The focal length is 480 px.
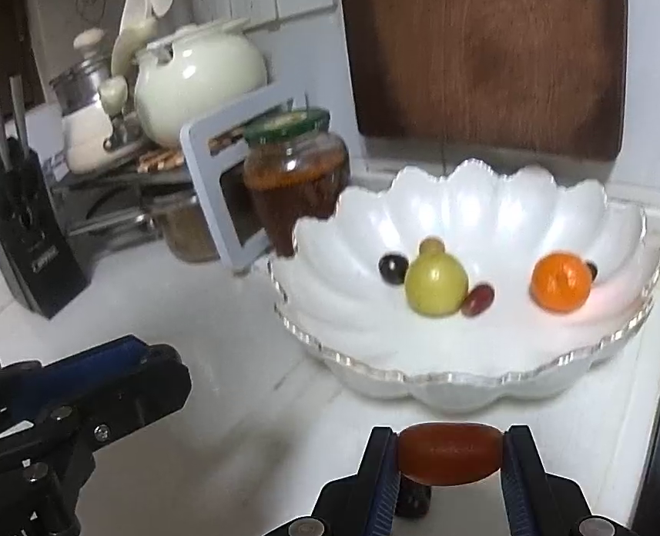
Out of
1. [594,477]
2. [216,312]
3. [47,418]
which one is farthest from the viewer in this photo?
[216,312]

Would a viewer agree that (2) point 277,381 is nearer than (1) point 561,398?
No

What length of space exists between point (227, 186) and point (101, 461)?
0.908 feet

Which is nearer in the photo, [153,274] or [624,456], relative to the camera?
[624,456]

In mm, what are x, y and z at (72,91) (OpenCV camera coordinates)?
(-364, -240, 548)

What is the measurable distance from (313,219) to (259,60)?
9.17 inches

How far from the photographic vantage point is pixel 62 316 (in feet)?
1.82

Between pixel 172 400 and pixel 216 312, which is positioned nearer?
pixel 172 400

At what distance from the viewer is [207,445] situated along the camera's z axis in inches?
12.36

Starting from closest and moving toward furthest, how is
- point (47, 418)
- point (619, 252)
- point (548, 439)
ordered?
point (47, 418) < point (548, 439) < point (619, 252)

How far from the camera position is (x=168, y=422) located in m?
0.34

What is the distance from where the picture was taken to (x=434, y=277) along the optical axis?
338mm

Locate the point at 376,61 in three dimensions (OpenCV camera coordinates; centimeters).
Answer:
(3.6, -20.5, 43.9)

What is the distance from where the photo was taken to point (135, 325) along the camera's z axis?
0.48m

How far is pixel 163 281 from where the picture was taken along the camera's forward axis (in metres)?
0.55

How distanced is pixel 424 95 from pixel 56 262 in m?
0.50

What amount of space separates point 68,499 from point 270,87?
0.47m

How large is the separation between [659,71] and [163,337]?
1.658ft

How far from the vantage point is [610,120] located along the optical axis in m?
0.32

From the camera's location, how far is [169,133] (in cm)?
49.2

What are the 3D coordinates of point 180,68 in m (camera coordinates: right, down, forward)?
(-0.167, -0.209, 0.456)

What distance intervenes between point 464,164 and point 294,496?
33.2 centimetres

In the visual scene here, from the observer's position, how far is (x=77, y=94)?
1.800 feet
